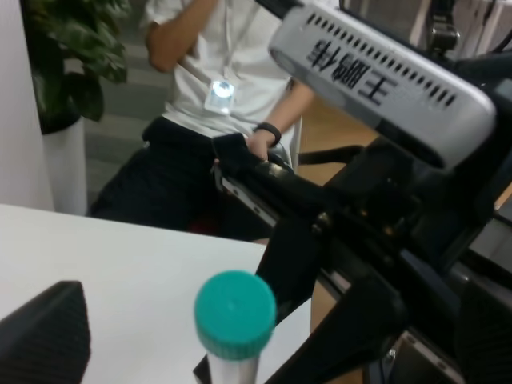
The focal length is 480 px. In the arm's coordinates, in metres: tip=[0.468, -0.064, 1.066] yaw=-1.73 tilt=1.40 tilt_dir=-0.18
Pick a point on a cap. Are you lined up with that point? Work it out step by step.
Cap: pixel (234, 314)
Where the gripper would land if lowered straight down: (273, 314)
Offset right in the picture: about -0.010 m
Offset up in the picture: about -0.001 m
Picture right, in the arm's axes = (cos(yaw), sin(yaw)) = (cos(-1.73), sin(-1.73)) = (-0.159, -0.987)
Picture up, in the arm's axes = (-sin(yaw), cos(yaw)) = (0.987, -0.159)
Move = offset right * picture right + offset up * picture up = -0.010 * (-0.159, -0.987) + (-0.001) * (0.987, -0.159) = (0.001, 0.010) m
Target = tip + move = (0.468, -0.064) + (0.001, 0.010) = (0.469, -0.054) m
Distance to move = sqrt(0.001^2 + 0.010^2) = 0.010 m
Lined up (within 0.02 m)? 0.010 < 0.02, so yes
